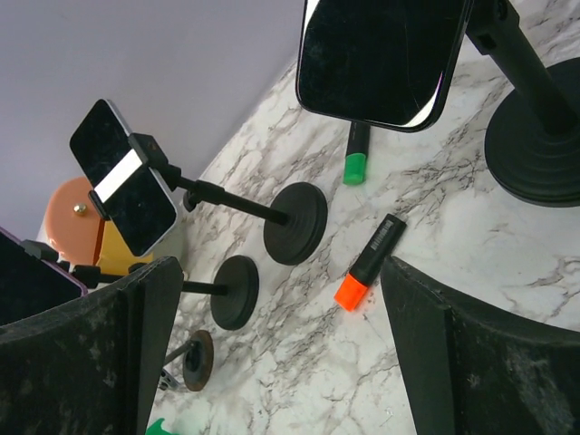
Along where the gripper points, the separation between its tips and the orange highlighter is 4 in.
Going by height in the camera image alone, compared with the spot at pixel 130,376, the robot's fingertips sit higher.
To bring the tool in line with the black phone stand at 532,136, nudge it right.
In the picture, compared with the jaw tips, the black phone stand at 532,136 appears higher.
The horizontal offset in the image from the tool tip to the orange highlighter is 3 in right.
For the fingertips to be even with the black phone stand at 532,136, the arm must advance 5 in.
